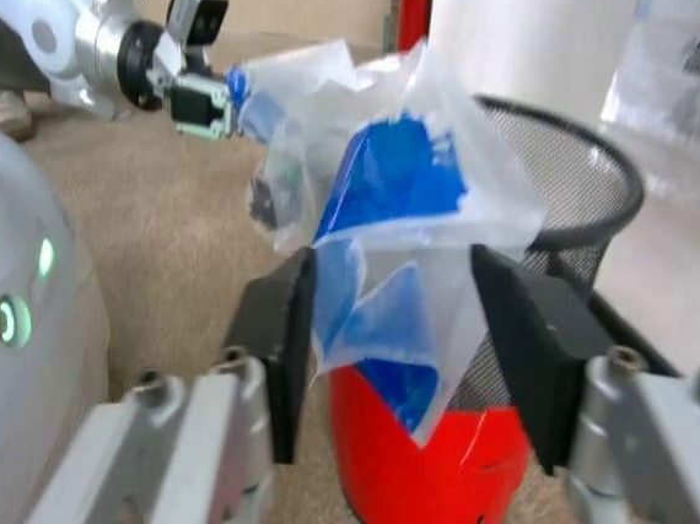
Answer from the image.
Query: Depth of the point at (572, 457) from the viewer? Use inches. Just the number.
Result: 3.5
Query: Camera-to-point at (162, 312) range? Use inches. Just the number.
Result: 22.1
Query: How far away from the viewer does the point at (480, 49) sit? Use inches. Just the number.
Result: 31.4
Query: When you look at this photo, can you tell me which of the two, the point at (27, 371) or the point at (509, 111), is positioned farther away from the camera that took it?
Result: point at (509, 111)
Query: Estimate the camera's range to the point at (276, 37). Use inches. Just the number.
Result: 73.0
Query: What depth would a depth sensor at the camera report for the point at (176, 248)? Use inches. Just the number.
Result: 26.5
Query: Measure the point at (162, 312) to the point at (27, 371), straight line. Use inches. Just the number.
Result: 12.1
